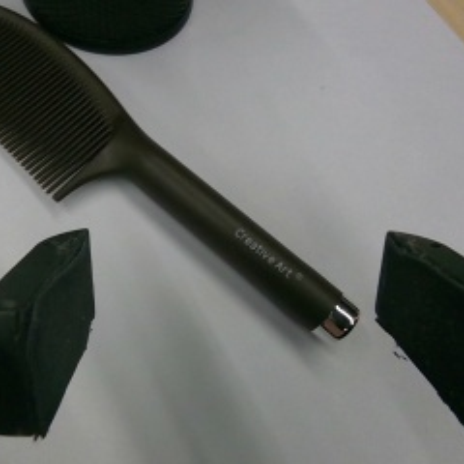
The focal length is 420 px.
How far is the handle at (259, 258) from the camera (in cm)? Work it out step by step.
Actual size ≈ 11.1 cm
Opposite edges: (115, 142), (348, 330)
Size in pixels = √((348 − 115)² + (330 − 142)²) = 299 px
Distance from the camera = focal length × actual size ÷ size in pixels = 420 × 11.1 ÷ 299 = 15.6 cm
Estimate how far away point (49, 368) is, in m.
0.070
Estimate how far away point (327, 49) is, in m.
0.219
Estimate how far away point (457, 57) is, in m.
0.234
